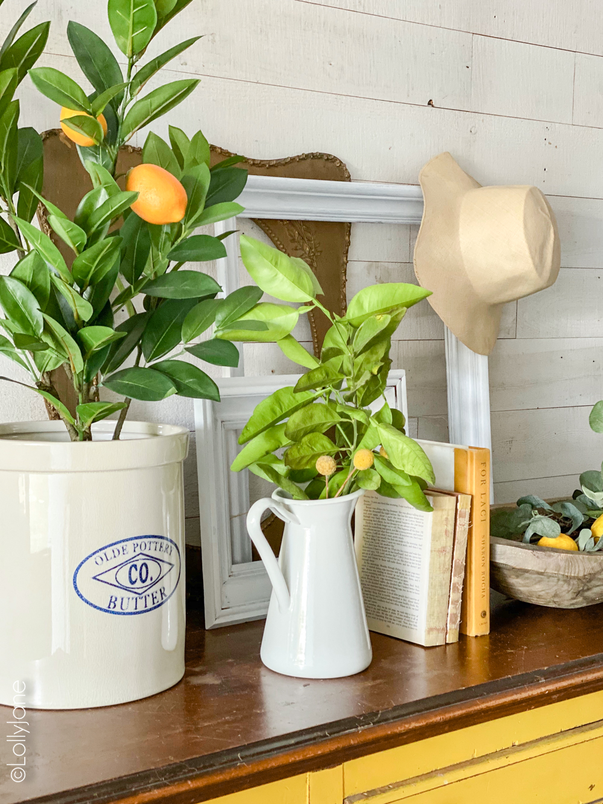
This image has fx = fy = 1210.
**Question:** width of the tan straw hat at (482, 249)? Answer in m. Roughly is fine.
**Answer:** 0.3 m

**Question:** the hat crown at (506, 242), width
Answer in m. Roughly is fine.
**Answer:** 0.2 m

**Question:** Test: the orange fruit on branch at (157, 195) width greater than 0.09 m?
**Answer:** no

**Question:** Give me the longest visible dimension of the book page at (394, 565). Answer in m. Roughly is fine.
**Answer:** 0.2 m

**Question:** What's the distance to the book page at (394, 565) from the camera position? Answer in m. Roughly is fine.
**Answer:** 1.6 m

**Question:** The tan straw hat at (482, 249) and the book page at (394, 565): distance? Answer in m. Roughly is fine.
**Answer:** 0.5 m

